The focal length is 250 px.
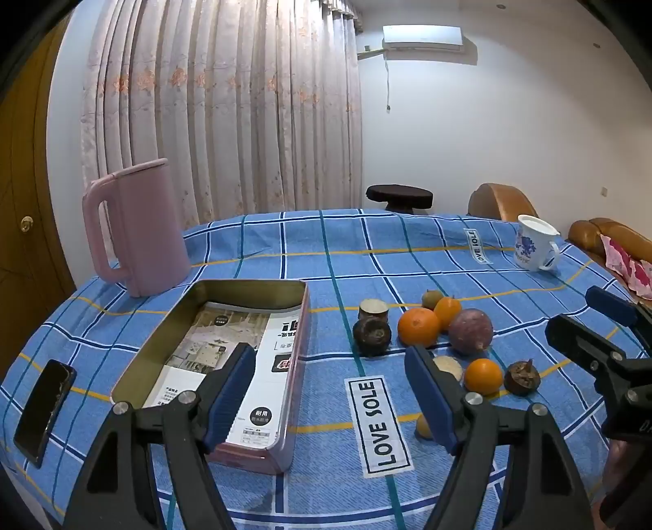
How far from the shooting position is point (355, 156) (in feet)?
7.553

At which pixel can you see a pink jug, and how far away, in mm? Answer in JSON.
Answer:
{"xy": [137, 228], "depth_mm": 296}

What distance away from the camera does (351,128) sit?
211.0cm

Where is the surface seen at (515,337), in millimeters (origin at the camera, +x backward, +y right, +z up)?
(-243, 234, -70)

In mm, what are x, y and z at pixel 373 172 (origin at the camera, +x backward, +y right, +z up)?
(-2505, 482, 1170)

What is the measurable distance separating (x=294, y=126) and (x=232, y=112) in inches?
20.88

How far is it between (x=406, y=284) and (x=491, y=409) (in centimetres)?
30.7

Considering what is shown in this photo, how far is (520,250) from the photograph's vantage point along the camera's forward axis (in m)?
0.407

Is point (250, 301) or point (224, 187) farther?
point (224, 187)

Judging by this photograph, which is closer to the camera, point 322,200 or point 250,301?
point 250,301

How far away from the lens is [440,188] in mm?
2316

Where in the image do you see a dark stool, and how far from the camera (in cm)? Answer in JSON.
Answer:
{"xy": [399, 198], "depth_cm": 199.2}

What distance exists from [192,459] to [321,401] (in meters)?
0.164

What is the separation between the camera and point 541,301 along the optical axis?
29.9 cm

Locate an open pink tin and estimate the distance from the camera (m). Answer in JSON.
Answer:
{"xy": [212, 355], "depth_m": 0.240}

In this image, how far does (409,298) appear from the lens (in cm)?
32.8

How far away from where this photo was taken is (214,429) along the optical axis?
0.063 metres

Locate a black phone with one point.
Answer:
(43, 412)

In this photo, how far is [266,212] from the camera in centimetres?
145.4

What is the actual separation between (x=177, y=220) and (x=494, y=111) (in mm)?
2749
